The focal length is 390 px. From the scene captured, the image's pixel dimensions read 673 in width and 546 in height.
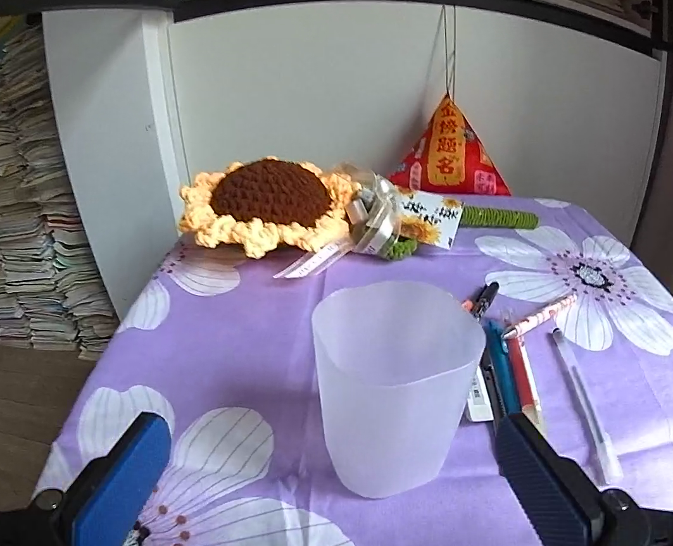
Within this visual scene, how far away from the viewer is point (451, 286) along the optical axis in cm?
35.1

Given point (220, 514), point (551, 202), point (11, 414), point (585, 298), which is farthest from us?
point (11, 414)

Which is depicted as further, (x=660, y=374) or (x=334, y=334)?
(x=660, y=374)

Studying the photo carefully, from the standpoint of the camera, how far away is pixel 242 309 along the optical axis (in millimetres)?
334

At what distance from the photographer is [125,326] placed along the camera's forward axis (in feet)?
1.03

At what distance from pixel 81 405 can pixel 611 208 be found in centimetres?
103.3

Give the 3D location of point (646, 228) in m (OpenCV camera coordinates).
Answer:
(0.809, -0.138, 0.773)

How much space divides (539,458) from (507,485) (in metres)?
0.13

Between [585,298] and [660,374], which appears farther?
[585,298]

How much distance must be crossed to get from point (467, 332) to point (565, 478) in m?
0.10

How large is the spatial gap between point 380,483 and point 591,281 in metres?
0.33

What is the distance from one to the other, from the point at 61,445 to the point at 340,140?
646 mm

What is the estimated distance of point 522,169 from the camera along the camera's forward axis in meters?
0.72

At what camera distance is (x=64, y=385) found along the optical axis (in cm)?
89.7

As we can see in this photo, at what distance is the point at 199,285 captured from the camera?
1.210ft

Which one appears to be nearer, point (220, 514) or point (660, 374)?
point (220, 514)

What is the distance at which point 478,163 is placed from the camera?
56.8 centimetres

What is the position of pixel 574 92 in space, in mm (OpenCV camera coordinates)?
(478, -379, 619)

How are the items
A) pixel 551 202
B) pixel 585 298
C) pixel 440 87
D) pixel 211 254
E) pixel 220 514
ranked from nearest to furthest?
pixel 220 514 < pixel 585 298 < pixel 211 254 < pixel 551 202 < pixel 440 87

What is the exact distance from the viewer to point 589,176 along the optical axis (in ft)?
2.35

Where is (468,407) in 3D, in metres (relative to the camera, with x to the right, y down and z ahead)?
(0.083, 0.083, 0.223)

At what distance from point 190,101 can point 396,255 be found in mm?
532

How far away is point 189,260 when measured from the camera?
0.41 meters
